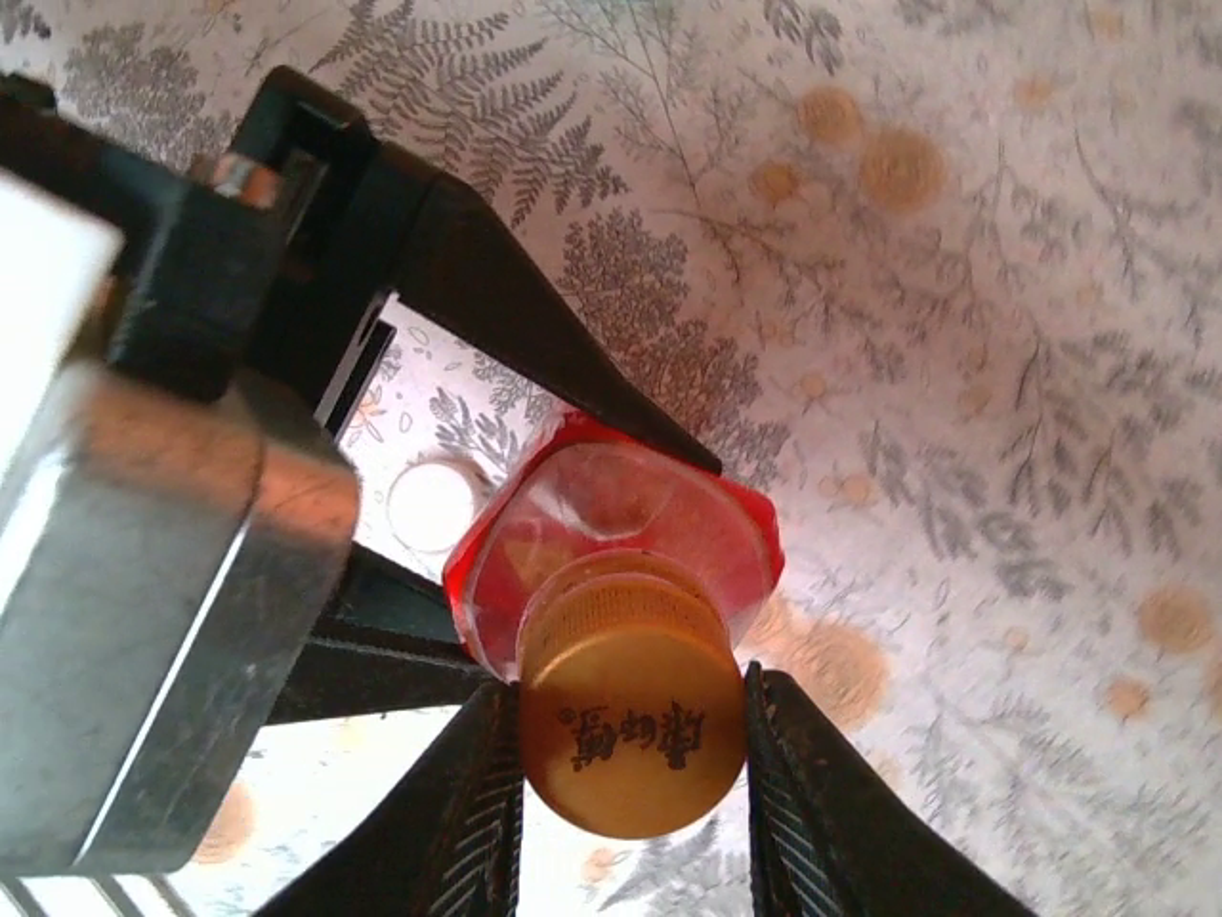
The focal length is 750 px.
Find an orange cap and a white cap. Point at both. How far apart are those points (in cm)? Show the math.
Orange cap: at (631, 736), depth: about 8.8 cm
White cap: at (434, 503), depth: about 31.6 cm
Difference across the image: about 8.0 cm
Depth difference = 31.6 - 8.8 = 22.8 cm
Total distance = sqrt(difference across the image^2 + depth difference^2) = sqrt(8.0^2 + 22.8^2) = 24.2 cm
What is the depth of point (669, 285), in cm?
32.4
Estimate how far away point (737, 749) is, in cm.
7.2
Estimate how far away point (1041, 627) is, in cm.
30.3
